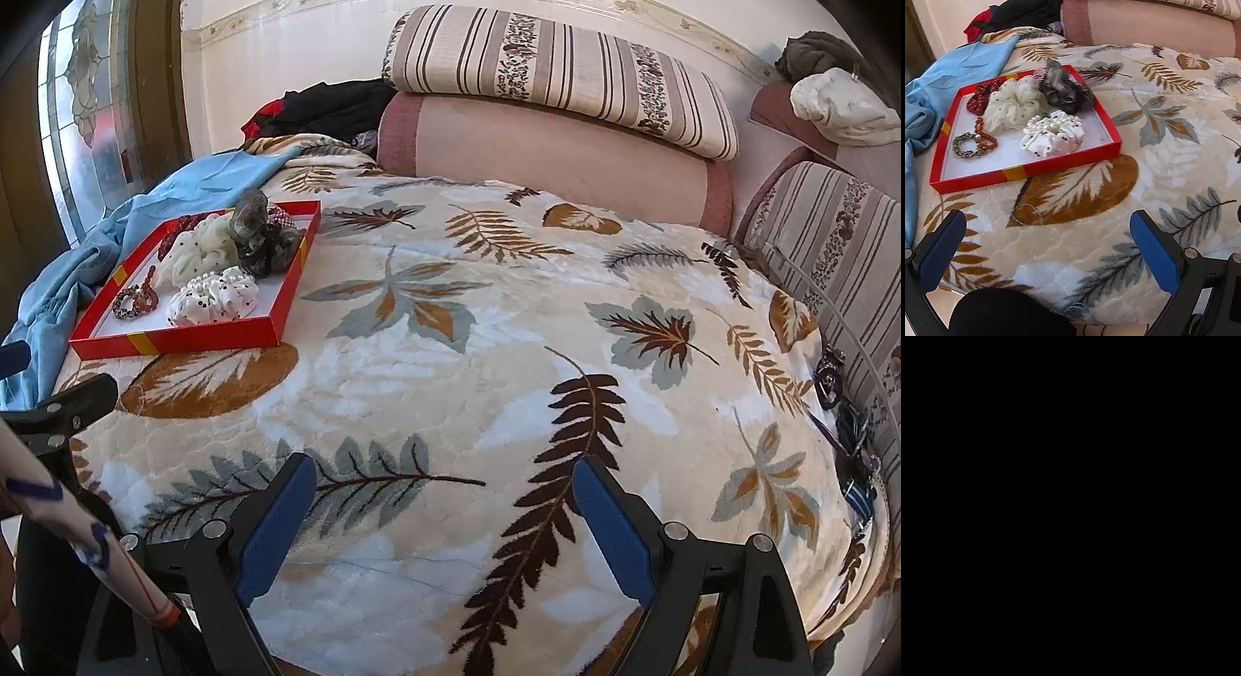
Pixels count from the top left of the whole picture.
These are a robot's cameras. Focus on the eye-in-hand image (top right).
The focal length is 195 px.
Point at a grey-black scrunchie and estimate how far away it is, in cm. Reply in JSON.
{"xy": [1066, 92], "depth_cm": 28.0}
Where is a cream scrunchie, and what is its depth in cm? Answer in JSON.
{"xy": [1015, 101], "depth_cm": 30.8}
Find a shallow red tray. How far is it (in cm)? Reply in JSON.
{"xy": [1018, 173], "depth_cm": 23.7}
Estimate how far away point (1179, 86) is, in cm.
35.2
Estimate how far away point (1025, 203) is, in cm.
22.5
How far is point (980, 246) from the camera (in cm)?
20.0
